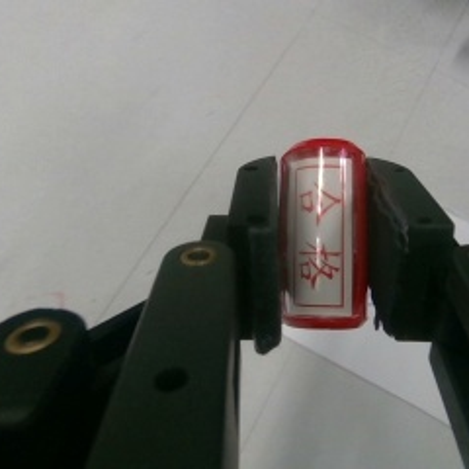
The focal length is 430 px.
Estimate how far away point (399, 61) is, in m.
0.285
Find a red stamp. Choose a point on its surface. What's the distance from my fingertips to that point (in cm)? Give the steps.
Where the fingertips would meet: at (310, 216), depth ≈ 10.8 cm
Red stamp: at (323, 235), depth ≈ 9.8 cm
Forward = object depth - fingertip depth = 9.8 - 10.8 = -1.0 cm
Right of the fingertips ≈ 0.3 cm
Down from the fingertips ≈ 0.5 cm
Straight-line distance = sqrt(forward^2 + right^2 + down^2) = sqrt((-1.0)^2 + 0.3^2 + 0.5^2) = 1.2 cm
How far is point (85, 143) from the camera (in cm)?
24.1
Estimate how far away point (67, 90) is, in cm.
25.2
